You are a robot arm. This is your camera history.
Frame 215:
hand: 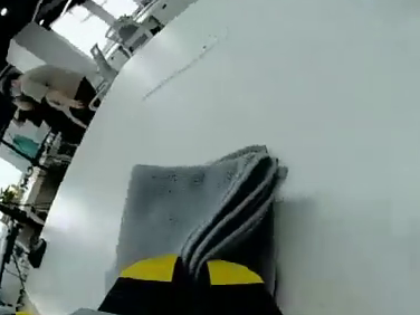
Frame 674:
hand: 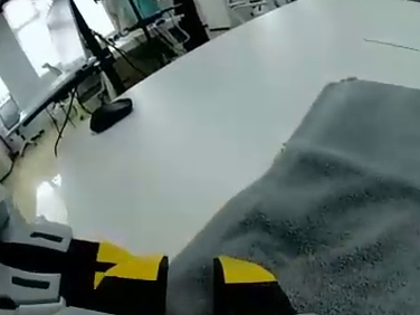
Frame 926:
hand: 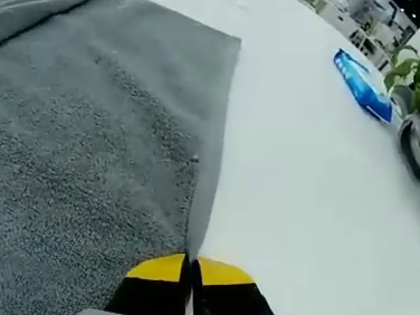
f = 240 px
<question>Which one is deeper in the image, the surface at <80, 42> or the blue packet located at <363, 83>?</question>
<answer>The blue packet located at <363, 83>.</answer>
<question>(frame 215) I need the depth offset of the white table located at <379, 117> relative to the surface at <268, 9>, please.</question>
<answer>Approx. -8.5 in.</answer>
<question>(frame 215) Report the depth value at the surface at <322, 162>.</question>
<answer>Approx. 6.8 in.</answer>
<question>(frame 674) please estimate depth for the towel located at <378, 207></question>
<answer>Approx. 5.5 in.</answer>
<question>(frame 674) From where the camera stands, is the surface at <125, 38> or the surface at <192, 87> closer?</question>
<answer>The surface at <192, 87>.</answer>
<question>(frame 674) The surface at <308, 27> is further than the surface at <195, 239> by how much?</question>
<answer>Approx. 12.0 in.</answer>
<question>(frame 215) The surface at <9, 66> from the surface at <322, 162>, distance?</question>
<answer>Approx. 202.5 in.</answer>
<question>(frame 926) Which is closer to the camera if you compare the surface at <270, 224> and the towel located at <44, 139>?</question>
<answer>The towel located at <44, 139>.</answer>
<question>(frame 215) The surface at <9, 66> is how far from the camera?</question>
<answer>Approx. 119.9 in.</answer>
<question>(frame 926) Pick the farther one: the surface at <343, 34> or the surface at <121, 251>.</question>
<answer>The surface at <343, 34>.</answer>
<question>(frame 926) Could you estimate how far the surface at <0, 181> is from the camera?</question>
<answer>Approx. 3.3 in.</answer>
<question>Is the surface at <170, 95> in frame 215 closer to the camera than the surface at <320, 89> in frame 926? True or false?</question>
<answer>False.</answer>
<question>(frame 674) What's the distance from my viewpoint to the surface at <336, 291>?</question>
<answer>Approx. 4.3 in.</answer>
